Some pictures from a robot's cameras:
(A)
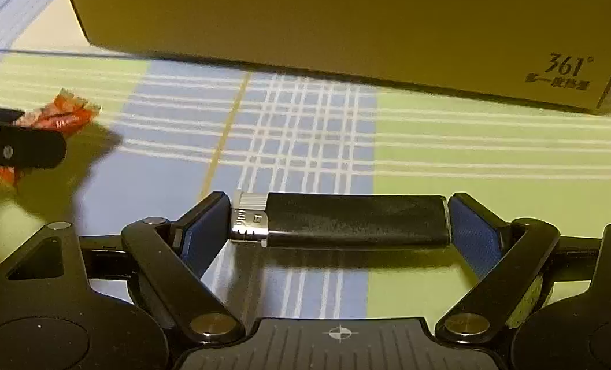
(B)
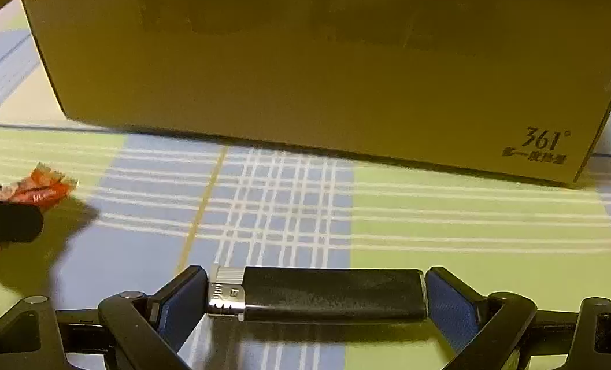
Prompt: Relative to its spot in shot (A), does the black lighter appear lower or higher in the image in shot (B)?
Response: Lower.

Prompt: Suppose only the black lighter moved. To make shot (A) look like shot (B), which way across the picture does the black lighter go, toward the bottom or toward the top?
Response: Toward the bottom.

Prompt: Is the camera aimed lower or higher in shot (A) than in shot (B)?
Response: Lower.

